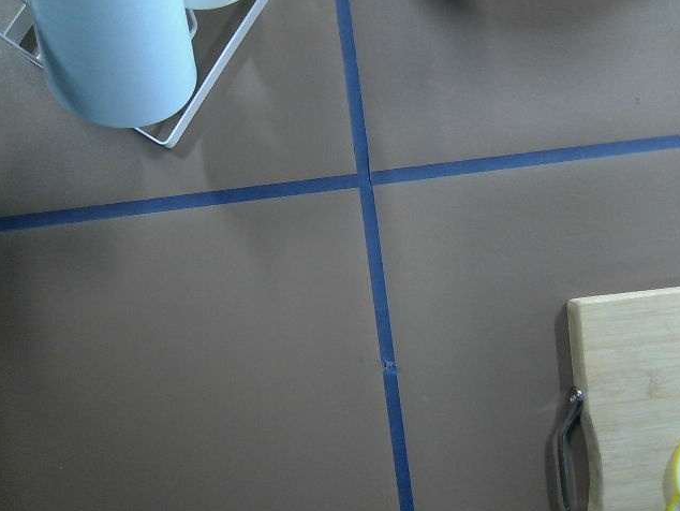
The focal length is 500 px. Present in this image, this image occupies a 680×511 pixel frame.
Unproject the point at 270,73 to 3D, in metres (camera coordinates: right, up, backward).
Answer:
(-0.049, 0.129, -0.354)

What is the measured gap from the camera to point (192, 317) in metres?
0.352

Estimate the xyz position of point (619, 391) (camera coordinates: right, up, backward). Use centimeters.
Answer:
(19.5, -9.5, -34.7)

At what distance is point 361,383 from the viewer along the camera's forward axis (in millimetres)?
356

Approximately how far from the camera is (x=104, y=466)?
34.9 cm

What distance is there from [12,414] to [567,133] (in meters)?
0.442

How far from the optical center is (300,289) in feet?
1.163

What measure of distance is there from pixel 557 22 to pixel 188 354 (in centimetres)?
35.7

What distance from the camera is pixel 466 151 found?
35.9cm

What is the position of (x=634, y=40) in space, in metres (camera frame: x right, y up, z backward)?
(0.215, 0.157, -0.363)

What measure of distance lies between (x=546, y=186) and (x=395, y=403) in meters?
0.190

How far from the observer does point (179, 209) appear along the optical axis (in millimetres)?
352

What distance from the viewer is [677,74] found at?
364 mm

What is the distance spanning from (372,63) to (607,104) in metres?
0.173

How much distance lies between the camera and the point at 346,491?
13.99 inches

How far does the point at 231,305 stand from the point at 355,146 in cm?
14.3

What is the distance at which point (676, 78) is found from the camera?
1.194 ft

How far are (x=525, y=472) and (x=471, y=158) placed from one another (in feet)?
0.756
